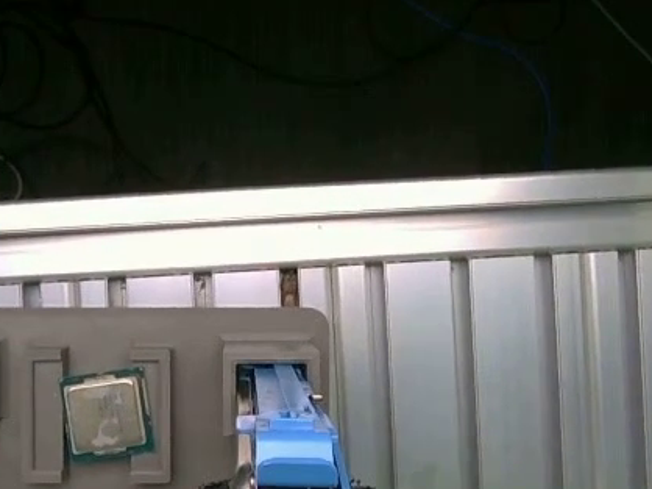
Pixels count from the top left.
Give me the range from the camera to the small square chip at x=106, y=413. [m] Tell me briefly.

The z-distance from the camera to the small square chip at x=106, y=413 is 0.264 meters.

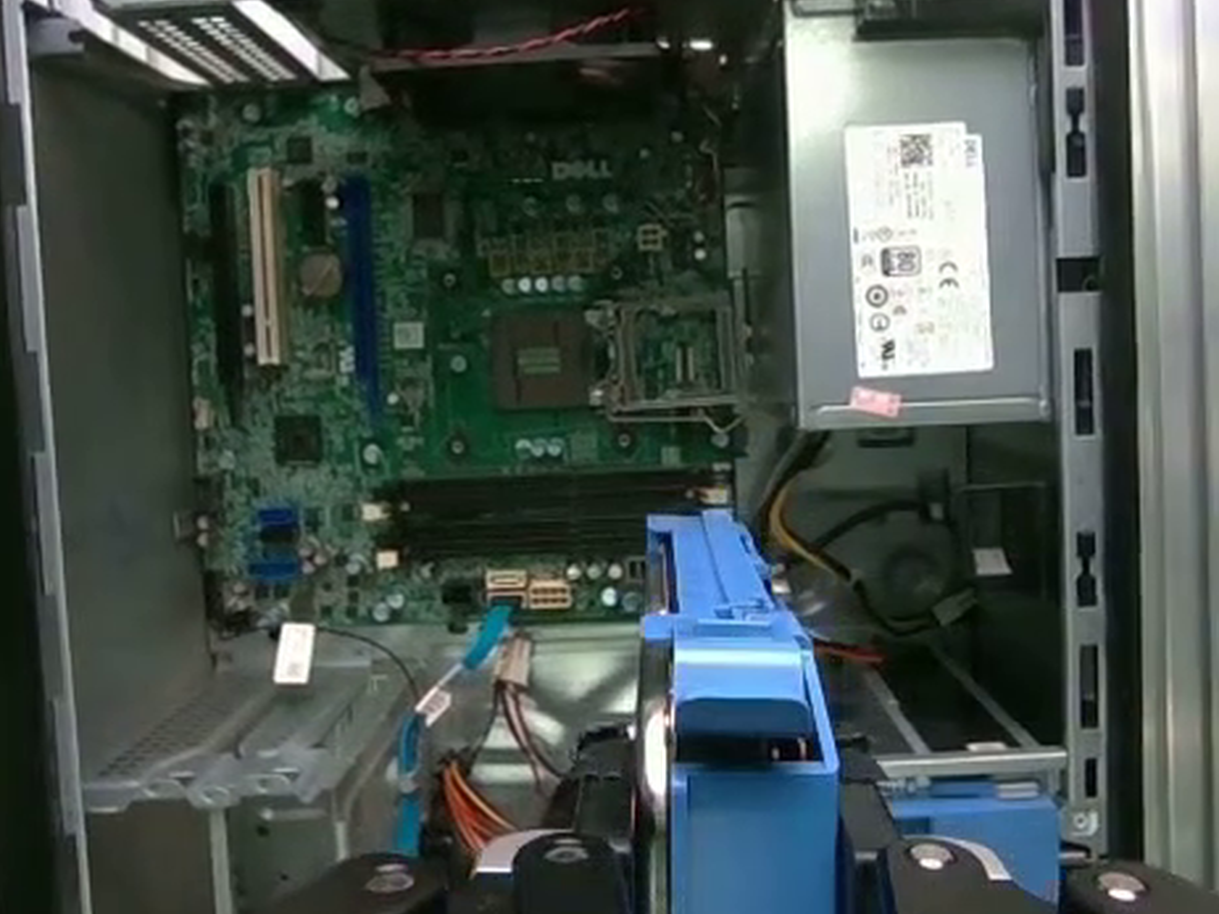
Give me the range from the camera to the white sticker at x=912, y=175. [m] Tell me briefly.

The z-distance from the camera to the white sticker at x=912, y=175 is 0.323 meters.

